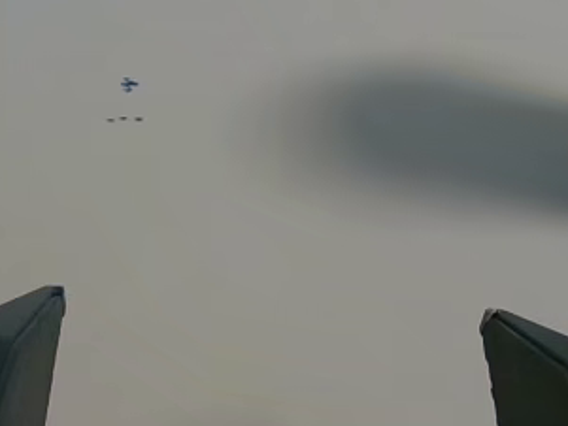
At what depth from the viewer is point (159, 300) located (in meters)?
0.223

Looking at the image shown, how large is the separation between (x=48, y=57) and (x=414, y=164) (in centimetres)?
17.9

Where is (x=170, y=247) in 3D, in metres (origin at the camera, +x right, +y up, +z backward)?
(-0.037, -0.011, -0.241)

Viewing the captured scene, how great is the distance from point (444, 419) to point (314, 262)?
66mm

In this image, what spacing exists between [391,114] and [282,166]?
4.9cm

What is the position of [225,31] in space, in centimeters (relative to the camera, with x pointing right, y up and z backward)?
(-2.7, 8.2, -34.8)

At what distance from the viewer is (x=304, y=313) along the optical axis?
0.216 metres

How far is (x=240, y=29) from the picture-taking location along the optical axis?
13.71 inches

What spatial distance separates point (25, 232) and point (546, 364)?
0.192m

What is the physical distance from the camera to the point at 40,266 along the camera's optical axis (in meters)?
0.238

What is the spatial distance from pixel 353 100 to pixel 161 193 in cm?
8.6

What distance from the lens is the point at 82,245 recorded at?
0.245m

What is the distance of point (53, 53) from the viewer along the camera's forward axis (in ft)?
1.131

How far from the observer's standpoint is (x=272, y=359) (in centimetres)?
20.3

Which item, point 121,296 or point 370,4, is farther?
point 370,4

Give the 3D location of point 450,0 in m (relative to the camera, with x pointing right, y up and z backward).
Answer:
(0.074, 0.096, -0.358)

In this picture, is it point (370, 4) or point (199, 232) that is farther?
point (370, 4)

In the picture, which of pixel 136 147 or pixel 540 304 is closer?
pixel 540 304

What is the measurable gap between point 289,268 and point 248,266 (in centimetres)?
1.3

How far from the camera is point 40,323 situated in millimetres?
107

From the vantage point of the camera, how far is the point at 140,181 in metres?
0.271
